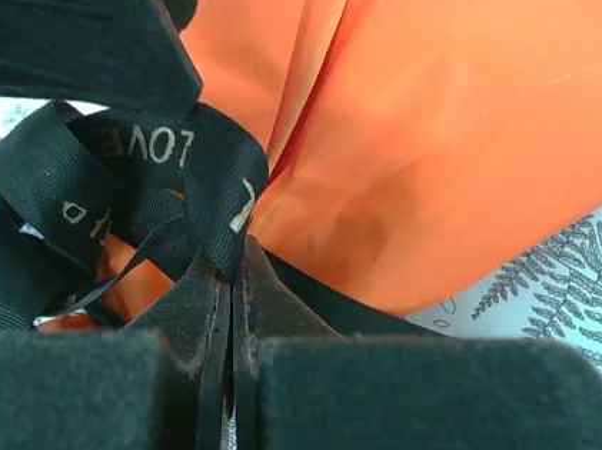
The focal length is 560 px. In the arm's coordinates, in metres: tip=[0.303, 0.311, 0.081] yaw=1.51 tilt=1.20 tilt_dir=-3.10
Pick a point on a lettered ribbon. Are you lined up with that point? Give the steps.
Lettered ribbon: at (96, 192)
Going straight down, the gripper lands at: (235, 247)
Offset right in the picture ~ -0.039 m
Offset up in the picture ~ 0.016 m
Picture right, in the arm's axes = (cos(yaw), sin(yaw)) = (cos(1.51), sin(1.51)) = (0.061, 0.998)
Picture up, in the arm's axes = (-sin(yaw), cos(yaw)) = (-0.998, 0.061)
Move = offset right * picture right + offset up * picture up = -0.039 * (0.061, 0.998) + 0.016 * (-0.998, 0.061) = (-0.018, -0.038) m
New position = tip + move = (0.303, 0.311) + (-0.018, -0.038) = (0.285, 0.273) m
Length of the move = sqrt((-0.018)**2 + (-0.038)**2) = 0.042 m
Lined up (within 0.02 m)? 0.042 >= 0.02, so no
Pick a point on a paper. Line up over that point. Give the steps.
Paper: at (468, 92)
Going straight down, the gripper lands at: (235, 247)
Offset right in the picture ~ 0.064 m
Offset up in the picture ~ 0.042 m
Picture right, in the arm's axes = (cos(yaw), sin(yaw)) = (cos(1.51), sin(1.51)) = (0.061, 0.998)
Picture up, in the arm's axes = (-sin(yaw), cos(yaw)) = (-0.998, 0.061)
Move = offset right * picture right + offset up * picture up = 0.064 * (0.061, 0.998) + 0.042 * (-0.998, 0.061) = (-0.038, 0.066) m
New position = tip + move = (0.303, 0.311) + (-0.038, 0.066) = (0.265, 0.377) m
Length of the move = sqrt((-0.038)**2 + 0.066**2) = 0.076 m
Already lined up (within 0.02 m)? 0.076 >= 0.02, so no
